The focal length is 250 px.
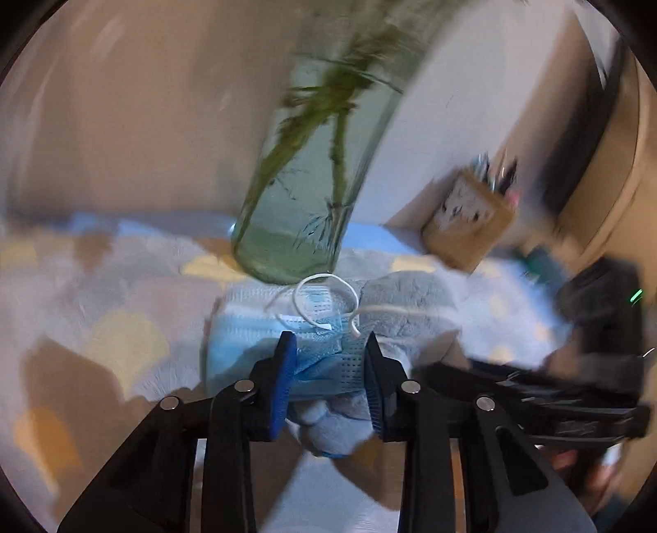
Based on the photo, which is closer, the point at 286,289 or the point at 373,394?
the point at 373,394

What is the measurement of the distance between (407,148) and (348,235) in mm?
118

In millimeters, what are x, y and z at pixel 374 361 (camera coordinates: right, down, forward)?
(19, 35, 94)

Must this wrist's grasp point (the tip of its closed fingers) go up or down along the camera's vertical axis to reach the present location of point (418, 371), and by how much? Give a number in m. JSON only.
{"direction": "down", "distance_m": 0.023}

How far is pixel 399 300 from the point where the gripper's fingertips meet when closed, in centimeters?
5.2

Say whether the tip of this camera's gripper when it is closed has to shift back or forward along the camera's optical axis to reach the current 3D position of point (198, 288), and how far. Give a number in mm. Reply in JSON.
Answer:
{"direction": "forward", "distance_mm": 23}

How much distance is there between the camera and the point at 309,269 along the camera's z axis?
0.20 meters

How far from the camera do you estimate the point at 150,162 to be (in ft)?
0.53

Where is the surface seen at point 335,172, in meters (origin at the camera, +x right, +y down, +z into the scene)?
(0.007, -0.075, 0.177)

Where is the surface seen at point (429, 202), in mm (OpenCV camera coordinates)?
(142, -97, 314)

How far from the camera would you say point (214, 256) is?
0.591ft

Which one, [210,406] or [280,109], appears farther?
[280,109]

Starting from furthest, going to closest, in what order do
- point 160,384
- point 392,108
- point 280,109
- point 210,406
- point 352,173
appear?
point 352,173 > point 392,108 > point 280,109 > point 160,384 > point 210,406

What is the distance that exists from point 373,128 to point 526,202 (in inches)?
18.49

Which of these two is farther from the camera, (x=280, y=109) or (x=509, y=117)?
(x=509, y=117)

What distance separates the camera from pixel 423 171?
0.27 metres

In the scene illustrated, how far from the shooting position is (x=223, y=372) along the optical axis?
0.12 meters

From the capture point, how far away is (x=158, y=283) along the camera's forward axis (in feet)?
0.47

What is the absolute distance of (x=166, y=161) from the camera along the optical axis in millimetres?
168

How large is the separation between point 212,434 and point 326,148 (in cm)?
17.1

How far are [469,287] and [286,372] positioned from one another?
26.6 cm

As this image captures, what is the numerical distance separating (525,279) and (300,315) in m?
0.55

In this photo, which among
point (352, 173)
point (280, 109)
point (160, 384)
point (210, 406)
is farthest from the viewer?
point (352, 173)

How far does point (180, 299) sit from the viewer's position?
143mm

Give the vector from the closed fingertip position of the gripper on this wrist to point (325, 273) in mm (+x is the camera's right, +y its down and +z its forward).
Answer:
(0, -35, 68)

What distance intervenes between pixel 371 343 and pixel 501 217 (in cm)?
25.2

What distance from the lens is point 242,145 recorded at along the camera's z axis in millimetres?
184
